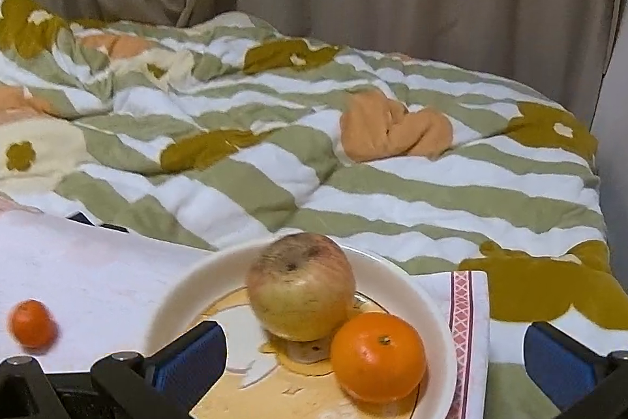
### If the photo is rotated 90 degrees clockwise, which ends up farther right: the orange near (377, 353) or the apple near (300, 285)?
the apple

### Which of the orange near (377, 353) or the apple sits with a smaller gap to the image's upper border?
the apple

